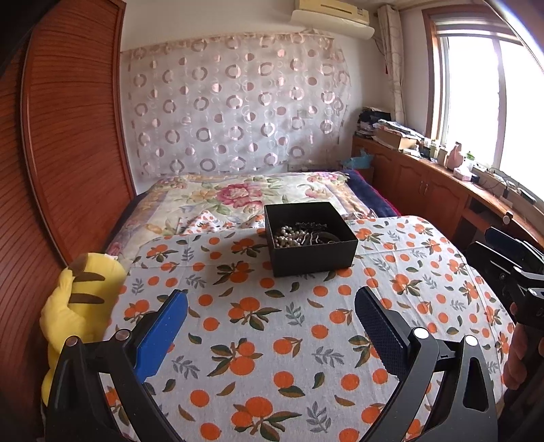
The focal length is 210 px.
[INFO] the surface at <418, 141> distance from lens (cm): 141
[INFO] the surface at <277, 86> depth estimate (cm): 168
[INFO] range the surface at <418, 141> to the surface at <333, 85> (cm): 102
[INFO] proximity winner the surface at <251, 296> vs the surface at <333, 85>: surface at <251, 296>
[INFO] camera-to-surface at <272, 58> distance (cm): 150
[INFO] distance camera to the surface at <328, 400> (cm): 16
